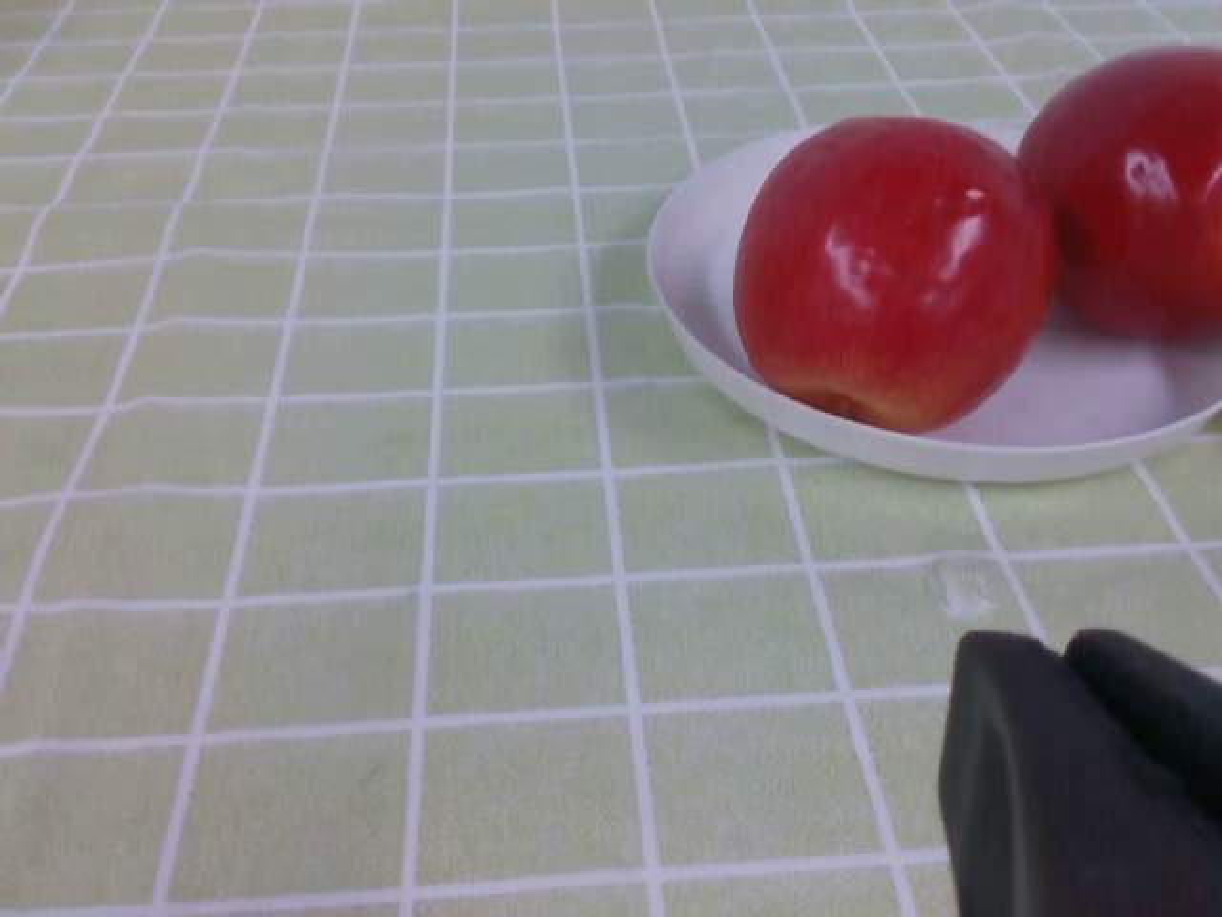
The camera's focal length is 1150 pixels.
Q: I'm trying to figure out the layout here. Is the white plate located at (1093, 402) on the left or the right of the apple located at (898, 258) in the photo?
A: right
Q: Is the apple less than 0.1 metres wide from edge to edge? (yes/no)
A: yes
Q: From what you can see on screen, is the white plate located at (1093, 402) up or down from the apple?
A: down
